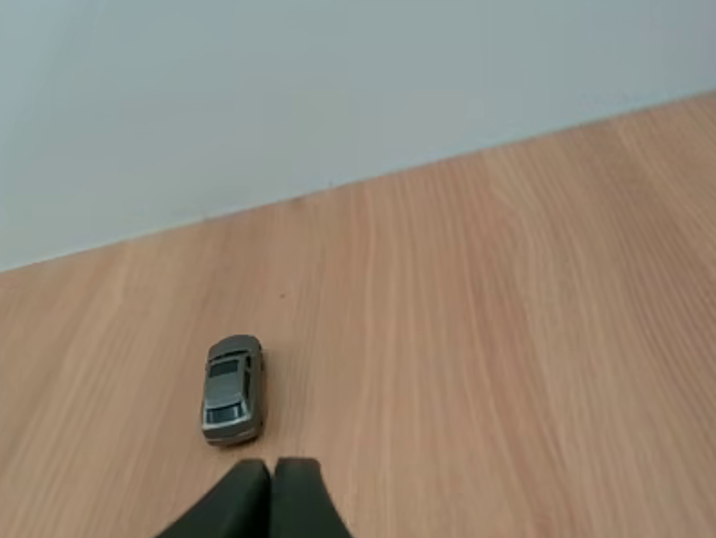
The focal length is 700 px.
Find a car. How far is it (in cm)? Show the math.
Location: (234, 367)
Edges: (204, 390), (263, 390)
Span in the image = 263 - 204 = 59 px
True span: about 2.7 cm
Distance = focal length * true span / span in the image = 700 * 2.7 / 59 = 32.0 cm
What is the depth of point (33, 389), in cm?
40.0
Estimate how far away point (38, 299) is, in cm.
48.7
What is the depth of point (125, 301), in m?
0.450
